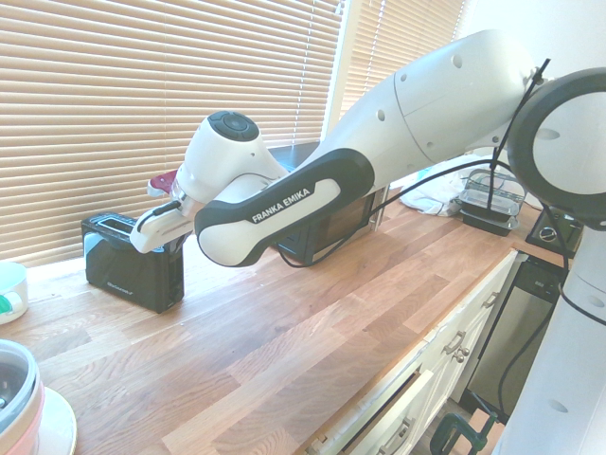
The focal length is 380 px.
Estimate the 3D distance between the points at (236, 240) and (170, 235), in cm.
21.8
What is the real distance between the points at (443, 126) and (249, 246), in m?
0.256
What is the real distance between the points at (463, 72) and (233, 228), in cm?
29.2
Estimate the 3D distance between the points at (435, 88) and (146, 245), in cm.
46.8
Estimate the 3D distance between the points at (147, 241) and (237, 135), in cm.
22.6
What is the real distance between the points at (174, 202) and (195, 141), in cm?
11.9
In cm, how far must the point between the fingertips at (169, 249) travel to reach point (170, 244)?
4.9
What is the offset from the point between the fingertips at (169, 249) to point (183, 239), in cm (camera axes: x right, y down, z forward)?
3.8, -2.2, -3.1
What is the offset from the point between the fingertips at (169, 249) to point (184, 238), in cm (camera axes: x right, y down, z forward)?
4.0, -2.3, -3.2
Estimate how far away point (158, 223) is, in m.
0.571
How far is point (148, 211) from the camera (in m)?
0.574
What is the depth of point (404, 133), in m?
0.374
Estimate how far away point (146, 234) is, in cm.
57.4
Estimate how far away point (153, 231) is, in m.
0.570
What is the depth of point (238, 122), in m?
0.514
